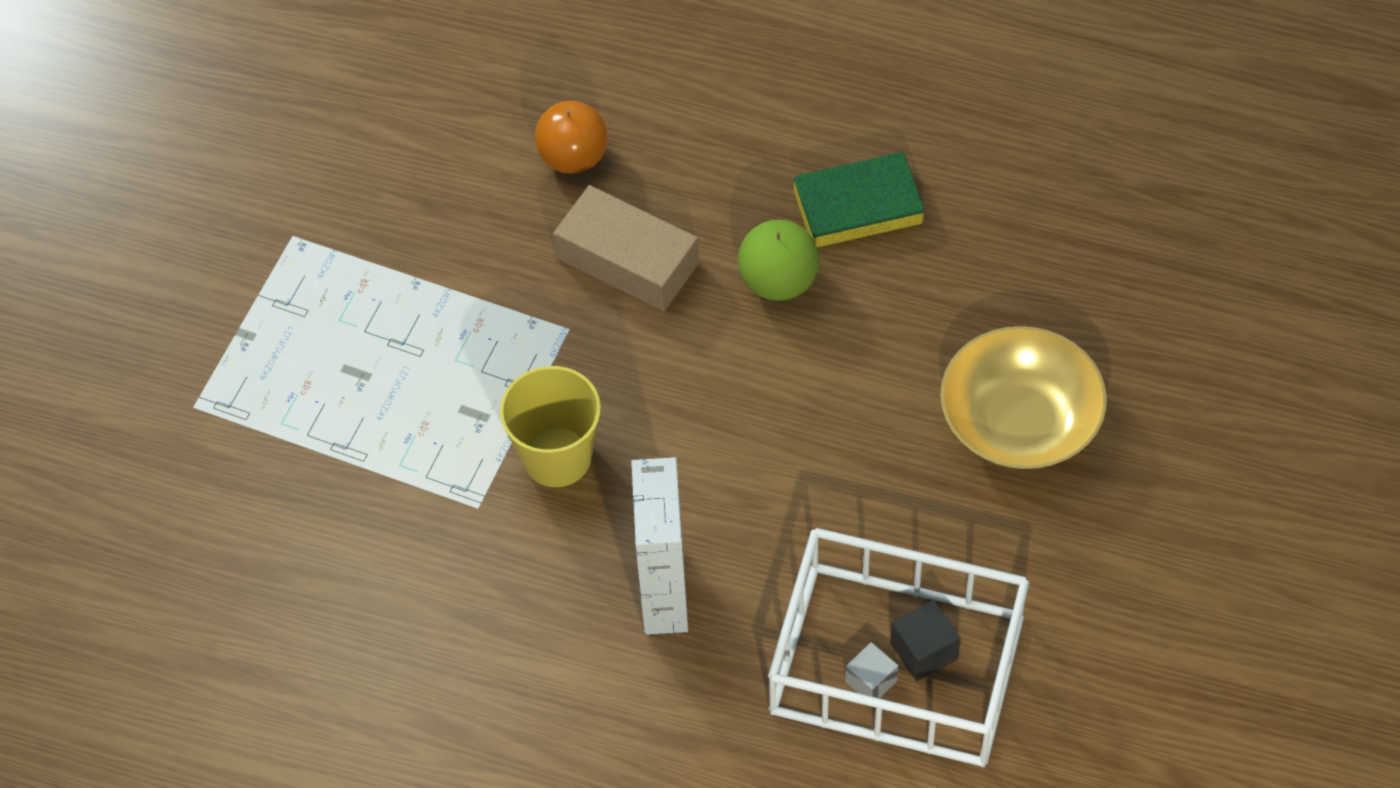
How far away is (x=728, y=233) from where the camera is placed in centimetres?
273.2

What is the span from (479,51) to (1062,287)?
2.120 feet

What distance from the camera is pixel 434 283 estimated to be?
271.2 cm

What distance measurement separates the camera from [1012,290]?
2689 millimetres

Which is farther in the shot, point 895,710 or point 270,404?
point 270,404

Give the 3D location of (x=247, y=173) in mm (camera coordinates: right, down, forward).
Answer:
(-450, -219, 2786)

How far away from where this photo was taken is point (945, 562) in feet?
8.052

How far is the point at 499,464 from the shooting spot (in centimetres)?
260.6

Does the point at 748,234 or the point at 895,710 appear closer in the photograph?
the point at 895,710

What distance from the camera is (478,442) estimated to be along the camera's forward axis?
2618 mm

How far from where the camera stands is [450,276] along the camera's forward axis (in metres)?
2.716

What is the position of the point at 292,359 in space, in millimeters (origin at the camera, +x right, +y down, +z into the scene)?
(-389, -33, 2671)

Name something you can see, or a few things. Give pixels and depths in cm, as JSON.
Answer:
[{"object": "block", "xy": [871, 672], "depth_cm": 245.0}]

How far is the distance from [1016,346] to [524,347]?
0.467m

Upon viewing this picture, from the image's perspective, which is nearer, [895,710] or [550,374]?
[895,710]

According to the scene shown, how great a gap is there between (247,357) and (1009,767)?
824mm

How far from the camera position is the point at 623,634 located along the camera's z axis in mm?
2512

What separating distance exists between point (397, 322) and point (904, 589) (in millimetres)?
561
